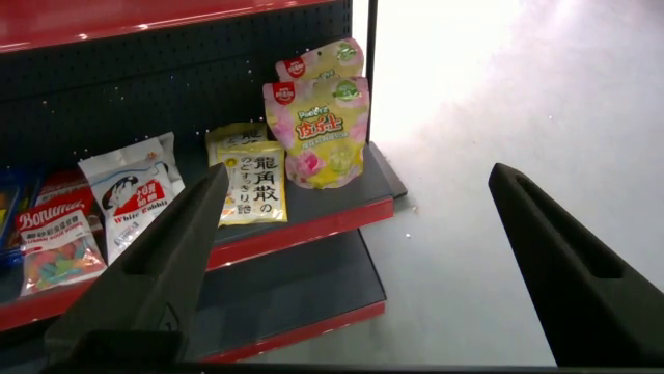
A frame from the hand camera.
distance camera pixel x=272, y=315
a: 572 millimeters
b: 938 millimeters
=> b
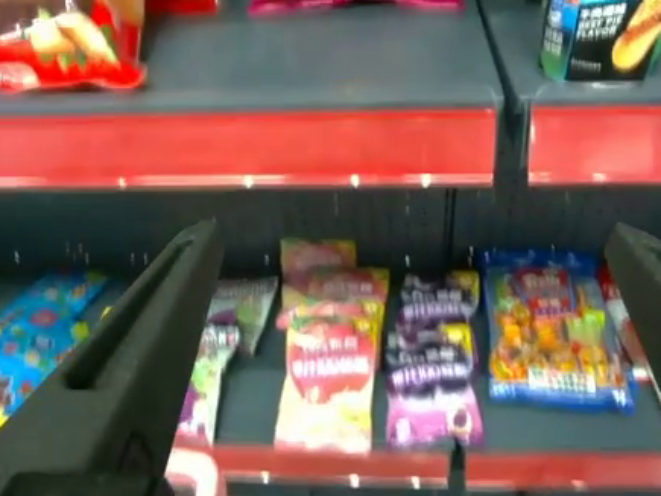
distance camera pixel x=111, y=216
a: 756 millimeters
b: 355 millimeters
c: 3439 millimeters
d: 1613 millimeters
=> a
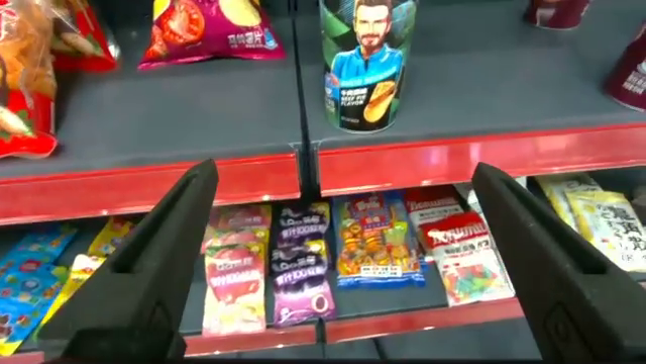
distance camera pixel x=594, y=139
a: 556 millimeters
b: 391 millimeters
c: 275 millimeters
d: 790 millimeters
=> c
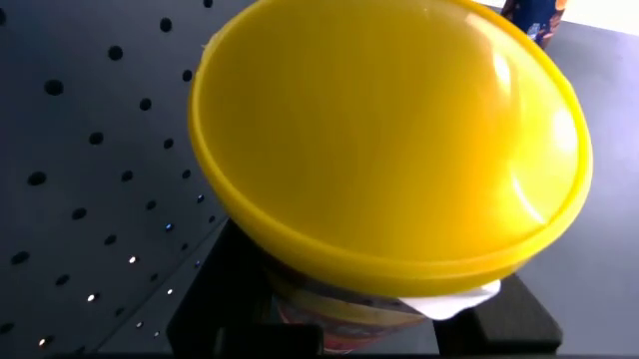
distance camera pixel x=619, y=165
a: 303 millimeters
b: 502 millimeters
=> a
